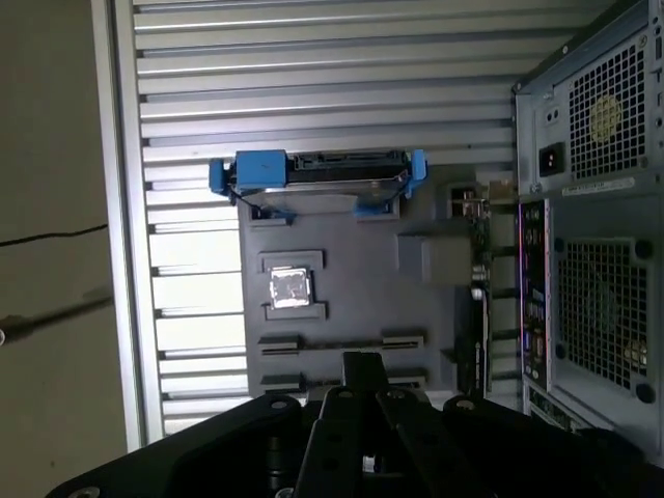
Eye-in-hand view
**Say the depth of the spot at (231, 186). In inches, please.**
9in

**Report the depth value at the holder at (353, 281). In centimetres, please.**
37cm

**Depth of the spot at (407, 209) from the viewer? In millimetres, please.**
371mm

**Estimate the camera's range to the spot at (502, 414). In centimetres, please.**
11cm

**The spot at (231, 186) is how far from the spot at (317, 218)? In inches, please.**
6in

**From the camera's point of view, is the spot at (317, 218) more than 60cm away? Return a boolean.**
false

